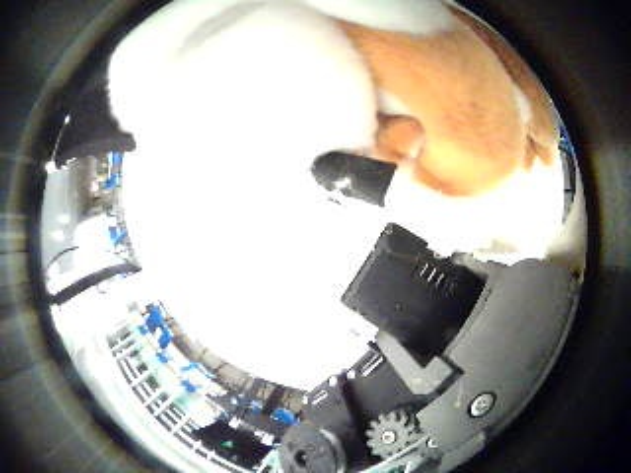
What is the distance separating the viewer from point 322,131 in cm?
6.9

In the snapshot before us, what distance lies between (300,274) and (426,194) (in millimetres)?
85

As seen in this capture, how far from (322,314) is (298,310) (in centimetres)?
1.8

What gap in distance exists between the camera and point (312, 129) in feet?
0.229

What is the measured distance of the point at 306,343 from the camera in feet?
0.350

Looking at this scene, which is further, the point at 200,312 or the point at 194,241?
the point at 200,312

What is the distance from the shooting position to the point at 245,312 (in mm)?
118

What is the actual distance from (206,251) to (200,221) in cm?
2.7

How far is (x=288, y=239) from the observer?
0.291 feet

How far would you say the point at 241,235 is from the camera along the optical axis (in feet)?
0.322

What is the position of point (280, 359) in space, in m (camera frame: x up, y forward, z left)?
(-0.135, 0.124, 0.035)

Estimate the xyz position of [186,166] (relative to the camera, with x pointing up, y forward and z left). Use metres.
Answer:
(0.062, 0.102, 0.119)

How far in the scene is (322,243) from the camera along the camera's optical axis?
8.3 cm

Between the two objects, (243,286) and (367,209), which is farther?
(243,286)

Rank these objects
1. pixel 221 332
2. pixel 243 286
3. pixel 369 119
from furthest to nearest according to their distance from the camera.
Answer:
pixel 221 332 > pixel 243 286 > pixel 369 119

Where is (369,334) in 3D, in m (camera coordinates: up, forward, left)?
(-0.072, 0.089, -0.040)

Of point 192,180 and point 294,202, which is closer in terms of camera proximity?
point 294,202

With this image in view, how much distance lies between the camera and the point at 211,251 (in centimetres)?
11.2

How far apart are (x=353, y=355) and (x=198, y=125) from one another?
241mm

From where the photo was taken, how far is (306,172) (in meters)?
0.076

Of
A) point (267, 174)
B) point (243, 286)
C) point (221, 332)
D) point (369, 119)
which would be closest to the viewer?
point (369, 119)

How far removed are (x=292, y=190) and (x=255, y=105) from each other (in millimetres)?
67

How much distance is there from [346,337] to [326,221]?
0.088 m
